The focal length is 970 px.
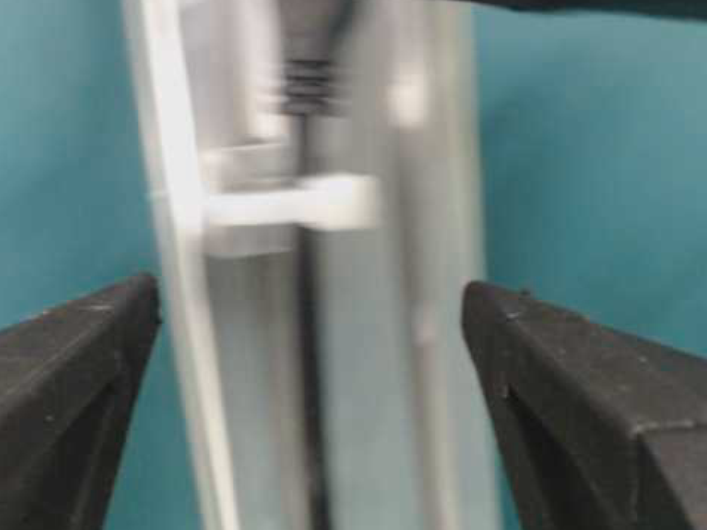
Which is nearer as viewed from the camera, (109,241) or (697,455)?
(697,455)

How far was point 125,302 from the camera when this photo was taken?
0.133 meters

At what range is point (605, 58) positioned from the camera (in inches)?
9.46

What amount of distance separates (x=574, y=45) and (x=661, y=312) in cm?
7.5

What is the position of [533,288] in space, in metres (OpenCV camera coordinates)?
(0.045, 0.006, 0.244)

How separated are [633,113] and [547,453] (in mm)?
140

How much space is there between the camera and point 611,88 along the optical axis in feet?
0.795

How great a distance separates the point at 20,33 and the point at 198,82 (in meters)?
0.037

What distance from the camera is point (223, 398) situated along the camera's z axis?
0.626ft

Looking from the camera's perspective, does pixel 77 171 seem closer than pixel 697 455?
No

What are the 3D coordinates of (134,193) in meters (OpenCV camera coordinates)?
(-0.046, -0.015, 0.202)

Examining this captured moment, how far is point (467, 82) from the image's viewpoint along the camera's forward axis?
228 millimetres

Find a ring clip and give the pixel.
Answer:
[284,208]

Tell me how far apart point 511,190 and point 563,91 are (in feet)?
0.090

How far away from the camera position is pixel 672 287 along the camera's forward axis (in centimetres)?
25.9

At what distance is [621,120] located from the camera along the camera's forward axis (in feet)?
0.804

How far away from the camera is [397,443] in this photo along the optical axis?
0.211 meters
